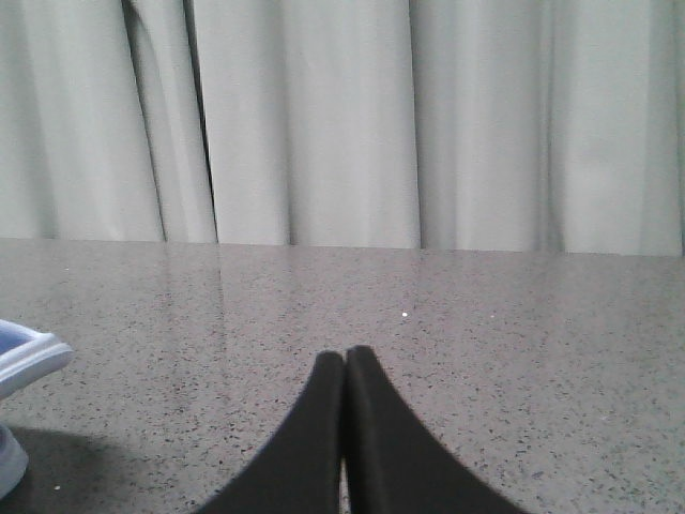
Query: How far is the spot at pixel <248, 36> from where the picture was taken? Answer in cm.
Result: The camera is 61.1 cm from the spot at pixel <248, 36>.
Query: How far is the spot at pixel <153, 120> from where the picture was taken? Answer in cm.
Result: The camera is 67.2 cm from the spot at pixel <153, 120>.
Query: How far is the spot at pixel <105, 209> from where the picture was taken? Answer in cm.
Result: The camera is 70.8 cm from the spot at pixel <105, 209>.
Query: How far is the spot at pixel <200, 41> from where the picture was taken? Answer in cm.
Result: The camera is 61.7 cm from the spot at pixel <200, 41>.
